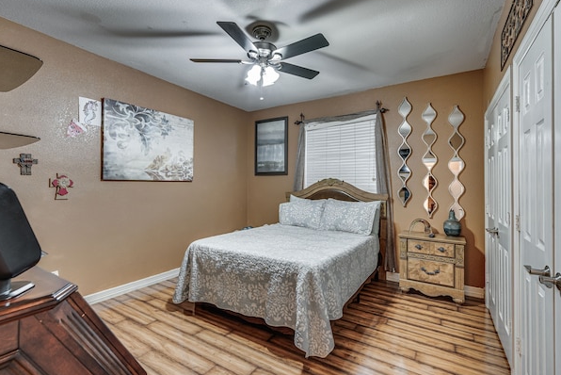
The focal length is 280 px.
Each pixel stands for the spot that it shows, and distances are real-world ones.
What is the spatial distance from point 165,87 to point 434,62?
10.8 feet

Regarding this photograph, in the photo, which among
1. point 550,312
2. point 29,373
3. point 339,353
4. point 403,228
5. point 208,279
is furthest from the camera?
point 403,228

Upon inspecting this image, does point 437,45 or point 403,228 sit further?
point 403,228

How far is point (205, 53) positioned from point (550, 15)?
266 cm

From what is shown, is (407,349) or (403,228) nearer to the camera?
(407,349)

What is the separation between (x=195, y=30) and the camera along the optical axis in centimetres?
246

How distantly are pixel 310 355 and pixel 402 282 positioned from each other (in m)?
1.81

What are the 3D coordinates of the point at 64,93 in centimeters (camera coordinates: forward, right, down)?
(272, -212, -92)

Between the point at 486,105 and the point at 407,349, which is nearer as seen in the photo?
the point at 407,349

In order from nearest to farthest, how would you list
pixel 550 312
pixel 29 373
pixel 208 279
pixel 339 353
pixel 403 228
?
pixel 29 373
pixel 550 312
pixel 339 353
pixel 208 279
pixel 403 228

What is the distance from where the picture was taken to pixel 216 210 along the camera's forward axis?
4481 mm

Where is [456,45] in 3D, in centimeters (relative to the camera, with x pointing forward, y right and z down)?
(267, 170, -138)

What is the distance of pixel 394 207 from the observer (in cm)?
372

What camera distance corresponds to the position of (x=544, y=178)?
1.25 metres

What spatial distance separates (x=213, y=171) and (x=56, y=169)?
2.03 m

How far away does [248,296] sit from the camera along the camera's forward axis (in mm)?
2402

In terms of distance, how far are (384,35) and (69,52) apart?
9.99ft

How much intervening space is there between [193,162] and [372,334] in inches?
122

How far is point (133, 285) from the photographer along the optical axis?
331 centimetres

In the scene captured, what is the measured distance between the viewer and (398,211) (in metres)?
3.69

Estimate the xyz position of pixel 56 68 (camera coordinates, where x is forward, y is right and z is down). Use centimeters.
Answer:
(266, -214, -114)

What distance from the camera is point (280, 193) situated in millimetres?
4723

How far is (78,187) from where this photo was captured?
286 cm
